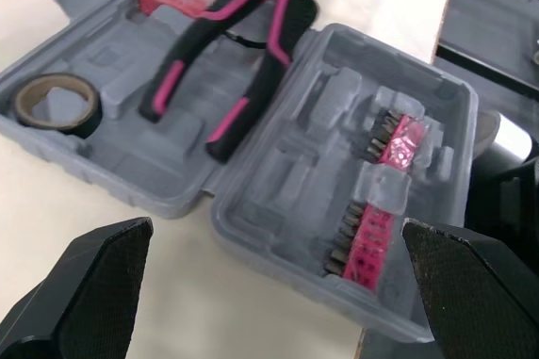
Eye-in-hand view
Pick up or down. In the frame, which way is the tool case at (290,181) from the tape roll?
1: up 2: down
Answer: 2: down
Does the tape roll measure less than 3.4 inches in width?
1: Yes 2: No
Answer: 1: Yes
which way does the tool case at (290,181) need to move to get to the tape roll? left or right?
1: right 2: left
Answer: 2: left
